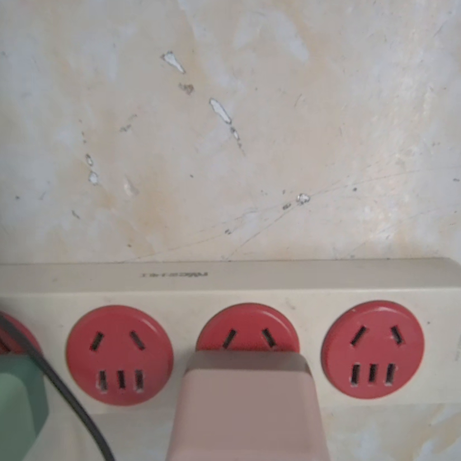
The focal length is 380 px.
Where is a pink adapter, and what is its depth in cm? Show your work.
Pixel: (245, 440)
Edge pixels: (170, 441), (326, 444)
Span in pixels = sqrt((326 - 170)^2 + (444 - 441)^2) = 156 px
Actual span ≈ 3.7 cm
Distance = focal length * actual span / span in pixels = 380 * 3.7 / 156 = 9.0 cm
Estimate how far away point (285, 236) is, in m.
0.15
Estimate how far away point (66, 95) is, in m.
0.13
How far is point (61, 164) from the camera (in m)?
0.14
